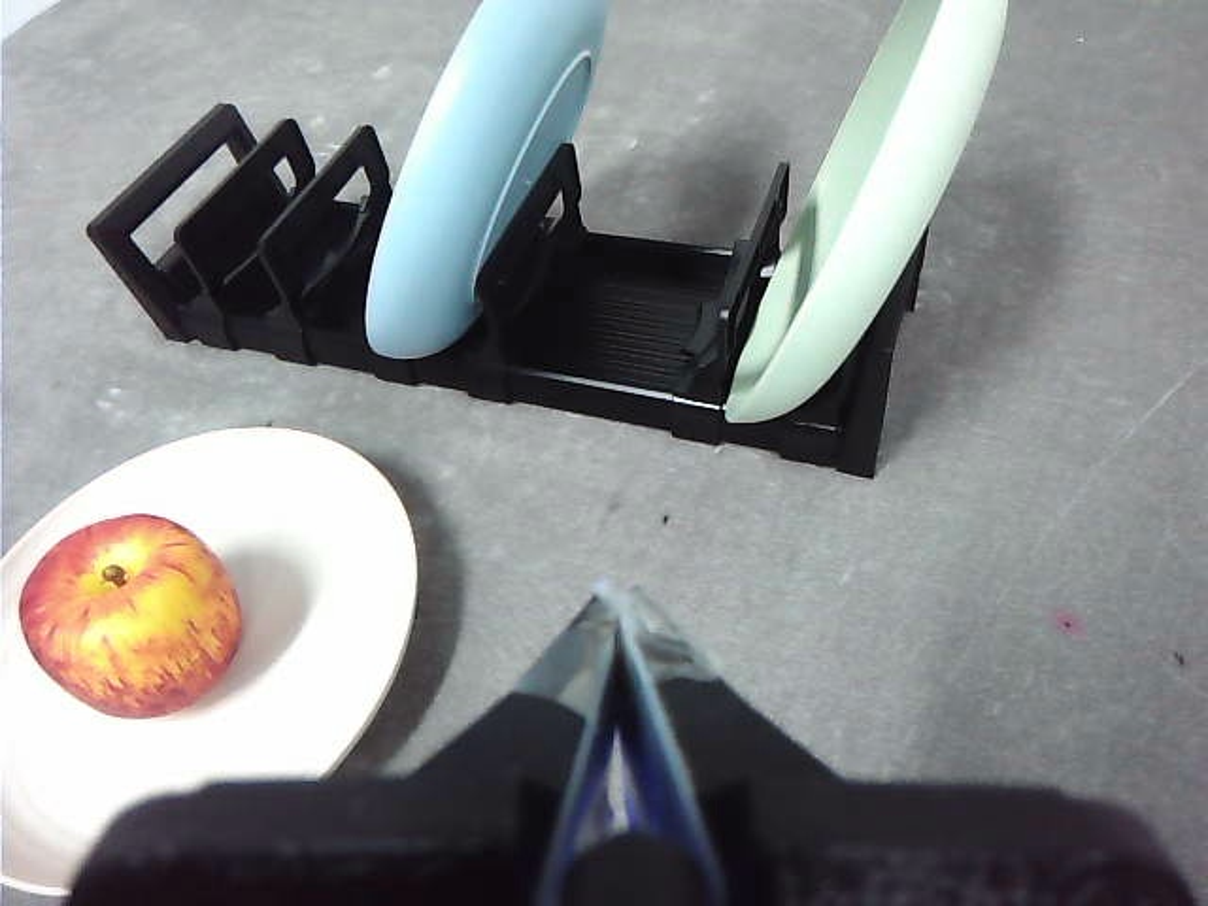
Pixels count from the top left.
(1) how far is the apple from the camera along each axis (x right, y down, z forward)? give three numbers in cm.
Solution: (-17.0, 6.0, 30.0)
